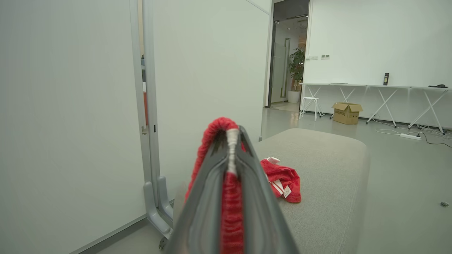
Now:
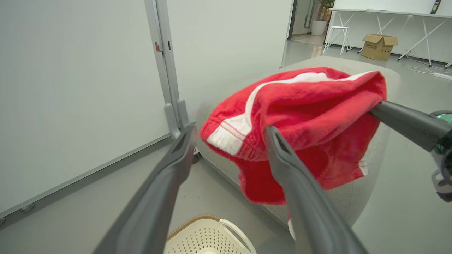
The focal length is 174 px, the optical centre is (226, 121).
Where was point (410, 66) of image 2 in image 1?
[378, 128]
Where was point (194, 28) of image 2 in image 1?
[178, 112]
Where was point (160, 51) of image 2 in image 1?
[145, 134]
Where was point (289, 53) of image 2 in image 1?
[269, 119]
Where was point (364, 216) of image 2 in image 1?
out of view
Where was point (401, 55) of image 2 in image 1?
[368, 119]
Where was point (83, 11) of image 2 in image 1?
[79, 105]
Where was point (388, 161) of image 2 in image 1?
[373, 234]
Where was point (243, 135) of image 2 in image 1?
out of view
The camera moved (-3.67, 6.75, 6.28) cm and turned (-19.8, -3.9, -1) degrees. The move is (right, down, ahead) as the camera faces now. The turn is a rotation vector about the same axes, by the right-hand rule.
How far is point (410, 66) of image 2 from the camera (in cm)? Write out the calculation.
Match in image 1: (378, 128)
Lens distortion: too large to triangulate
Depth by eye ≈ 248.6 cm
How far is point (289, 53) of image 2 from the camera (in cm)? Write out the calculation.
Match in image 1: (269, 119)
Lens distortion: small
With the camera's turn undone = (269, 119) rotated by (19.8, 3.9, 1) degrees = (286, 56)
Disparity in x = 286 - 289 = -3 px, too small to triangulate
Depth by eye ≈ 326.3 cm
